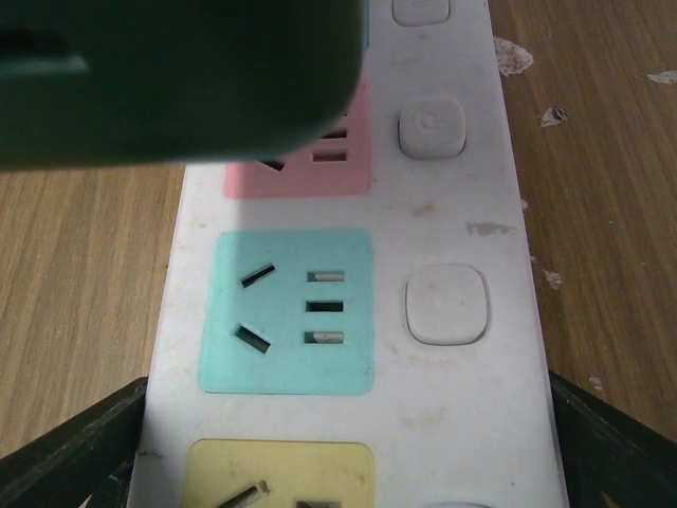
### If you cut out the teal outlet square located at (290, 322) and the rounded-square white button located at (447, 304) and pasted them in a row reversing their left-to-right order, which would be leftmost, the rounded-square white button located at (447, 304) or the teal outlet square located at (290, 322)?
The rounded-square white button

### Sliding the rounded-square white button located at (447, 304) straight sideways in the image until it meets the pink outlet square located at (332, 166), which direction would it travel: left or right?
Left

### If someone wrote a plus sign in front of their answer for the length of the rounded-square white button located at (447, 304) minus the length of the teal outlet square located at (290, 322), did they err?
Yes

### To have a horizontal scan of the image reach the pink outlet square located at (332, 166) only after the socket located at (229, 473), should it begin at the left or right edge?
Left

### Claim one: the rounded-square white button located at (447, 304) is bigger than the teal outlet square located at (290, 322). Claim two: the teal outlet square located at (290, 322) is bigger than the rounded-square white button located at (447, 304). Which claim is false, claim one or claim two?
Claim one

